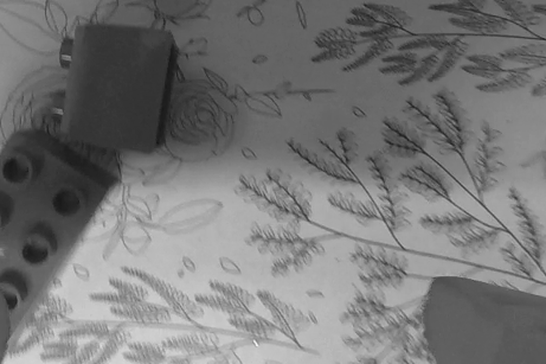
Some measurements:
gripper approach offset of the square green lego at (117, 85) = 4.3 cm
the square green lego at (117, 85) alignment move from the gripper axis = left by 2.5 cm; up by 3.1 cm
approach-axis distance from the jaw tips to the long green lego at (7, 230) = 3.5 cm
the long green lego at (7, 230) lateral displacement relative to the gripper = left by 5.7 cm
